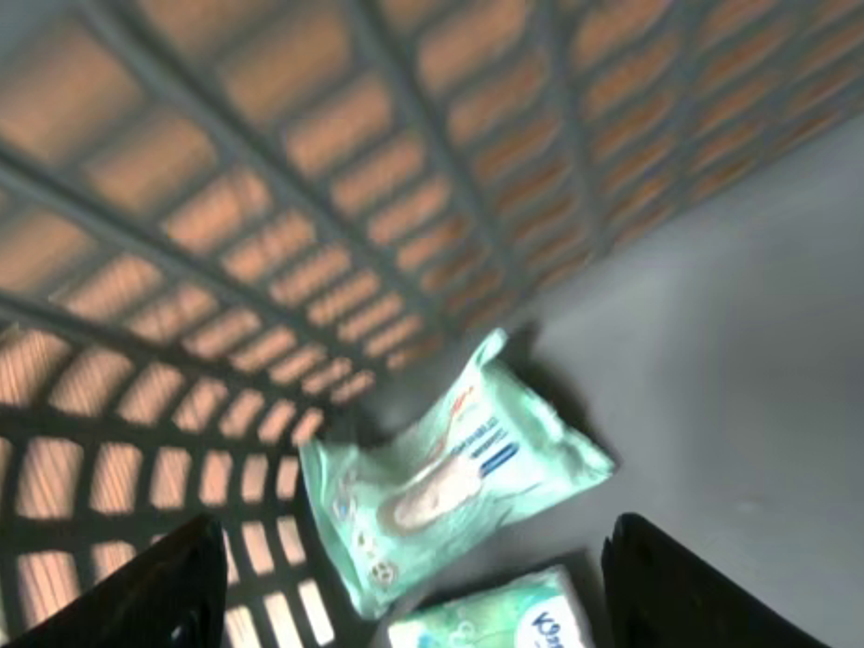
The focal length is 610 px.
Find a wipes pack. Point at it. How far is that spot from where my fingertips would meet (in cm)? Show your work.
Where the fingertips would meet: at (404, 550), depth ≈ 9.5 cm
Wipes pack: at (416, 496), depth ≈ 24.0 cm
Ahead = object depth - fingertip depth = 24.0 - 9.5 = 14.5 cm
Right of the fingertips ≈ 0.3 cm
Down from the fingertips ≈ 3.0 cm
Total distance = √(ahead² + right² + down²) = √(14.5² + 0.3² + 3.0²) = 14.8 cm
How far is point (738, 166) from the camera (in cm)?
23.8
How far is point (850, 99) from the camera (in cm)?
22.9
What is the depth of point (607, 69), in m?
0.161
